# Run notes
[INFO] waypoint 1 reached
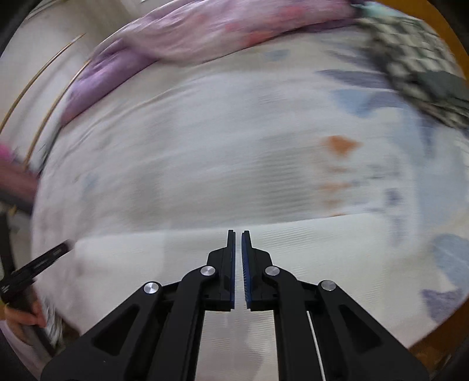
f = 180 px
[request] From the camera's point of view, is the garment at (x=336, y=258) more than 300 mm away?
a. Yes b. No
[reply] b
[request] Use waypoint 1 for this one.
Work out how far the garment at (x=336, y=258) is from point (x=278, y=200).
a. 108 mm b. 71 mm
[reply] a
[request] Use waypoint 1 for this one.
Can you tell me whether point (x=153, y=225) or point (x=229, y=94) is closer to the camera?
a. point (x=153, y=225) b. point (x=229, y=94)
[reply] a
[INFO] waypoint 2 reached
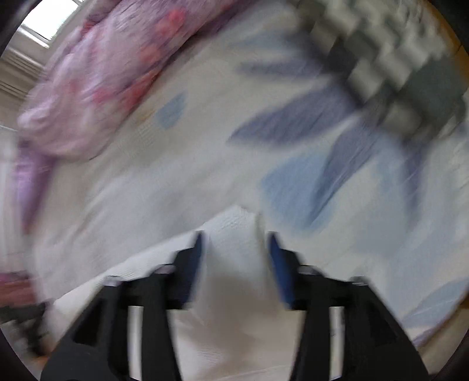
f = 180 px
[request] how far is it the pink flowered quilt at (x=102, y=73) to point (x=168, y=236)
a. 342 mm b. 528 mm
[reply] a
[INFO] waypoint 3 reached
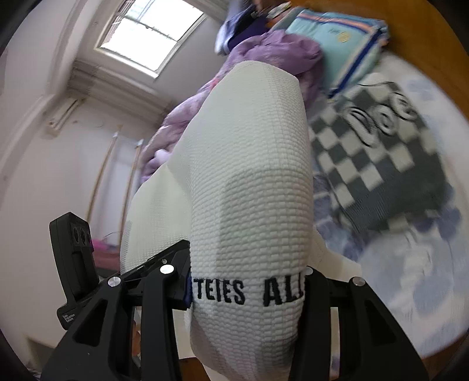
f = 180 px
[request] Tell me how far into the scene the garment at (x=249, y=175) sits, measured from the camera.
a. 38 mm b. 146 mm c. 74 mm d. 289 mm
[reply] c
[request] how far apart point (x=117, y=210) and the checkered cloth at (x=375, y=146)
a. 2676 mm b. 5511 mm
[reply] a
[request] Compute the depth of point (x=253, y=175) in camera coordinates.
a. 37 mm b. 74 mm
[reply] b
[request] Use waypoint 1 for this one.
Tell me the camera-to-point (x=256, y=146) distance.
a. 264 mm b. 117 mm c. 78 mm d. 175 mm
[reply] a
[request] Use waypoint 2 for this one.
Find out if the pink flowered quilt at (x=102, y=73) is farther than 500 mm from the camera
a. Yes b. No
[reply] b
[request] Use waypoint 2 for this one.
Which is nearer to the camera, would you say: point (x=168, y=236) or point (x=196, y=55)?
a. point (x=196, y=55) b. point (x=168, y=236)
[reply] b
